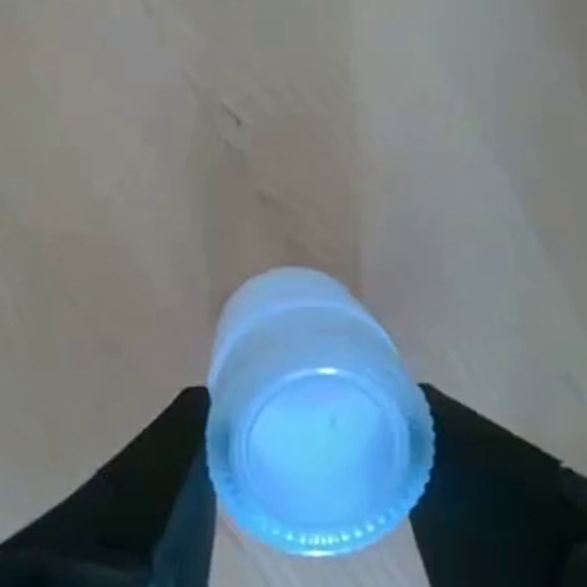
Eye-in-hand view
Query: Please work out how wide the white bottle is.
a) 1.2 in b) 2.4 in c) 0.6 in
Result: a
